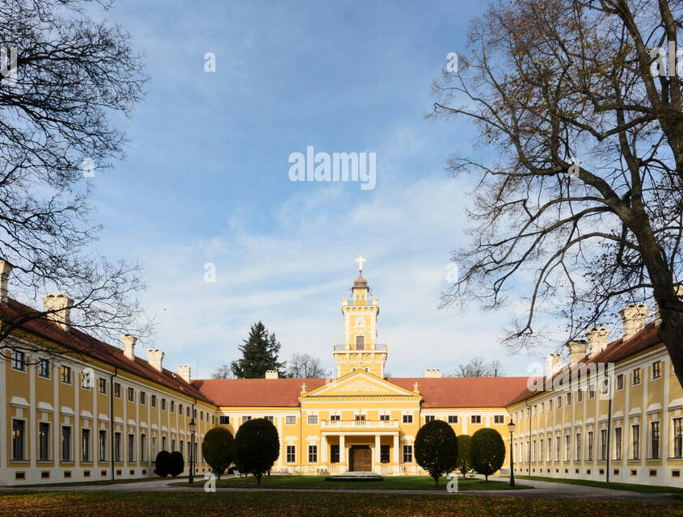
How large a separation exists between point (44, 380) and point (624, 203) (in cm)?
3056

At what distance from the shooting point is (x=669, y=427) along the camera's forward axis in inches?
1429

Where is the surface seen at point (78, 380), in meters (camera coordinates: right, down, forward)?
(-14.54, 6.70, 43.81)

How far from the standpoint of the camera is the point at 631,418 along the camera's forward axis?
41799 mm

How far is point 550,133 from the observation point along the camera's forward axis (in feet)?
55.6

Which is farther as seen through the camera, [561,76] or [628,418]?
[628,418]

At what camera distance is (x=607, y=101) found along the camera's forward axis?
16336 mm

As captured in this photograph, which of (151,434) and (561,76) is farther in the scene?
(151,434)

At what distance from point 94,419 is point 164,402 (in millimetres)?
15977

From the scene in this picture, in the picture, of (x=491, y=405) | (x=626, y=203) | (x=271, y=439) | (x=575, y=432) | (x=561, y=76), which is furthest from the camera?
(x=491, y=405)

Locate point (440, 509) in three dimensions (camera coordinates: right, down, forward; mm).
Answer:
(2141, 5388, 17348)

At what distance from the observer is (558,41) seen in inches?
682

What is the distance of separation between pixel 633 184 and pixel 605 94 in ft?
10.1

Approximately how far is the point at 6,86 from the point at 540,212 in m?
11.9

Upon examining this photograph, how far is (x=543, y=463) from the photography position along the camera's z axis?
63445 millimetres

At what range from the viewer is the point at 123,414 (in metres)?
51.1

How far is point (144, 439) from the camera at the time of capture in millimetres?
56030

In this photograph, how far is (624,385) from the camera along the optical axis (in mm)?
43271

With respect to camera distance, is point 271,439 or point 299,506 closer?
point 299,506

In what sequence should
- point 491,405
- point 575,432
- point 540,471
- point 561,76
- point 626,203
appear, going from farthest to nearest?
point 491,405 > point 540,471 > point 575,432 > point 626,203 > point 561,76

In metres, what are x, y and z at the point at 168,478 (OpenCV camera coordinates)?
(-11.72, 14.85, 54.10)

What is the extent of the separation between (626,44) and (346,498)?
14.1 meters

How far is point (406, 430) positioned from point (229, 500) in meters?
56.7
